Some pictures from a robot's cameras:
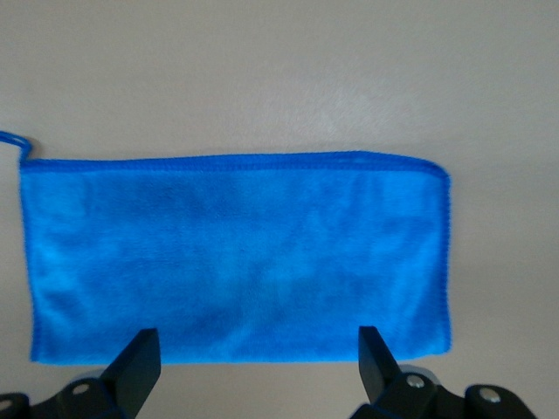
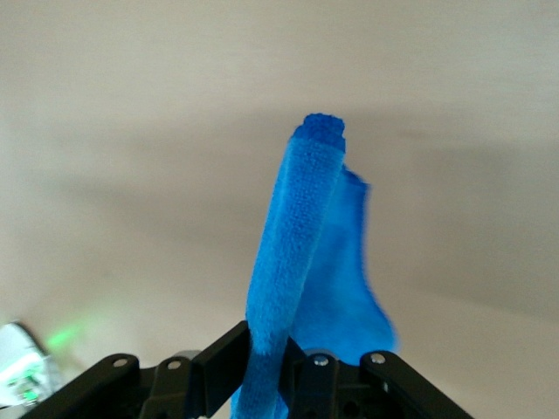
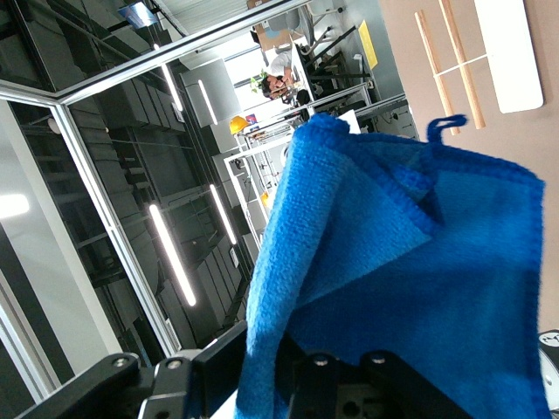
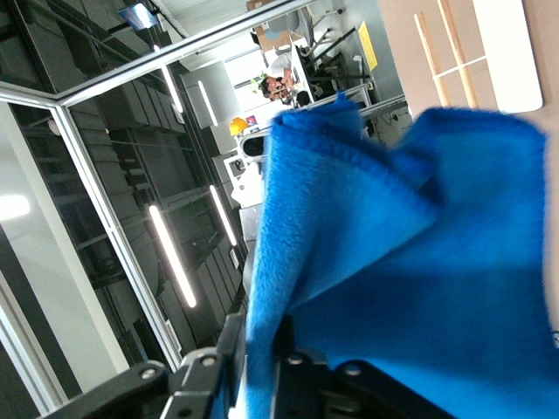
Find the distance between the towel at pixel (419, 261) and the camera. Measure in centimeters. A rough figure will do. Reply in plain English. Roughly 15 centimeters from the viewpoint.
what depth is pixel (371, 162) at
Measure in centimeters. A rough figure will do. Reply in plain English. Somewhere near 13 centimeters.
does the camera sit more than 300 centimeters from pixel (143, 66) no
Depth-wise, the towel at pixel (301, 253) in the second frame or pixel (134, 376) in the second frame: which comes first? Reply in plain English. Pixel (134, 376) in the second frame sits closer.
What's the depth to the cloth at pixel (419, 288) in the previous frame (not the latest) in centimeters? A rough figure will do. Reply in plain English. 15 centimeters, roughly.
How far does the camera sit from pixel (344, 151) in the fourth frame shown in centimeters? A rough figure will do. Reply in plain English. About 13 centimeters.
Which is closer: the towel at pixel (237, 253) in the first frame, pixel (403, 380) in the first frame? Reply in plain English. Should be pixel (403, 380) in the first frame.
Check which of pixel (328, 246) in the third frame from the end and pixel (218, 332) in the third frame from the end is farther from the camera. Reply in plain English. Pixel (218, 332) in the third frame from the end, it's more distant.
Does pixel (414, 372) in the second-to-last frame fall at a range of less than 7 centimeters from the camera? no
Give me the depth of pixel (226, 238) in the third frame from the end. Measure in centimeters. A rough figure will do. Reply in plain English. I'd estimate 45 centimeters.
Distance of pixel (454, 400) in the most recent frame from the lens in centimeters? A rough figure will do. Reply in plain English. The depth is 15 centimeters.
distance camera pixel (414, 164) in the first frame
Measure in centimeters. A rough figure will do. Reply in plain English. Around 23 centimeters.
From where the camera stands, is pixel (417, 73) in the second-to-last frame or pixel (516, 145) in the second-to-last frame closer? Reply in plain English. pixel (516, 145) in the second-to-last frame
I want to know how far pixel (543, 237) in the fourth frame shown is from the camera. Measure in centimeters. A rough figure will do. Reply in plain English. The depth is 15 centimeters.
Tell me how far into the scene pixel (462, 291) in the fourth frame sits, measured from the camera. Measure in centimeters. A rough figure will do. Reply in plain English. Somewhere near 15 centimeters.
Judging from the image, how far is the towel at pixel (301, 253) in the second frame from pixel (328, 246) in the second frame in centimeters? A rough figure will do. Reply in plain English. I get 3 centimeters.
